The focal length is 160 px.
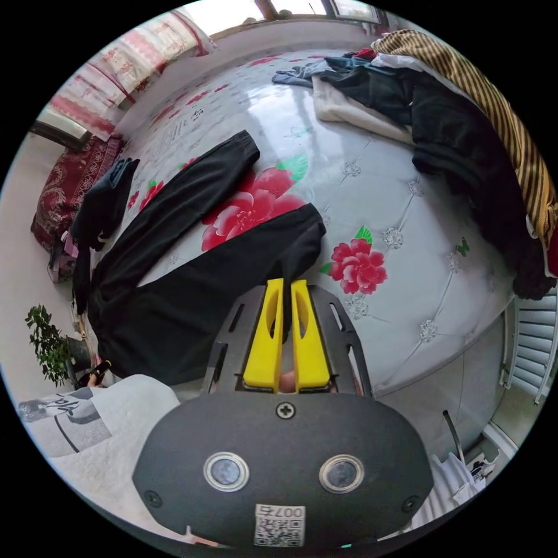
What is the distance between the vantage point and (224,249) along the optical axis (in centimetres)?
25.1

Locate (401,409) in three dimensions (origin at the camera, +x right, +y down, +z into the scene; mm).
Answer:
(185, 188, 159)

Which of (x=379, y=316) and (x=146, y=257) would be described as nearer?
(x=379, y=316)

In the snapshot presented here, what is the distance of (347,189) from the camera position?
213mm

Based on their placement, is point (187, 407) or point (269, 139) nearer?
point (187, 407)

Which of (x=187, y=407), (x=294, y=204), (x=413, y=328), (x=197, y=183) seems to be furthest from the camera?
(x=197, y=183)

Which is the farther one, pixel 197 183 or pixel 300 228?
pixel 197 183

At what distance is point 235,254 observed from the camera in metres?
0.246

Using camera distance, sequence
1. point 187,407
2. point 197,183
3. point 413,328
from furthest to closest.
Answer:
point 197,183 → point 413,328 → point 187,407

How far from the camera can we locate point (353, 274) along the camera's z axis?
203 mm

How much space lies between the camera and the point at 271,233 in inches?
9.29

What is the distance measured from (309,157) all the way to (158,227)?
0.354 meters

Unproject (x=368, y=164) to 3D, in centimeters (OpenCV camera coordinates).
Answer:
(14.9, -20.3, 20.6)

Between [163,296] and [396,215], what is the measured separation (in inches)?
16.97

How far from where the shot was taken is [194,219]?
27.8 centimetres

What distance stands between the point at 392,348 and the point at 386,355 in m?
0.012

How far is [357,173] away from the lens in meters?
0.210

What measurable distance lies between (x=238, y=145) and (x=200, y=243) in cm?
23.6

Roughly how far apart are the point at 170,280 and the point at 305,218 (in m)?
0.270

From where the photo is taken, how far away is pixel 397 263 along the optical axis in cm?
18.8

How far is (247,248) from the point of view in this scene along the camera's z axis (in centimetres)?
24.2

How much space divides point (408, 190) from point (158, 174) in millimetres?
661

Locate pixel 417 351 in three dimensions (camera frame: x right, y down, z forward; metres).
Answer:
(0.191, 0.092, 0.166)
